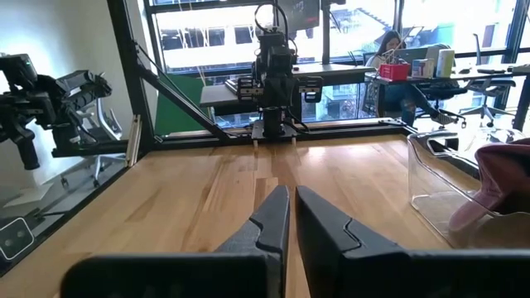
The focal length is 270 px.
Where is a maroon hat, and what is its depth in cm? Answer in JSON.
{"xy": [503, 158], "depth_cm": 23.8}
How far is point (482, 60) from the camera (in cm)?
355.8
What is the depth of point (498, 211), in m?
0.25
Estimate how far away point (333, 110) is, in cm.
331.8
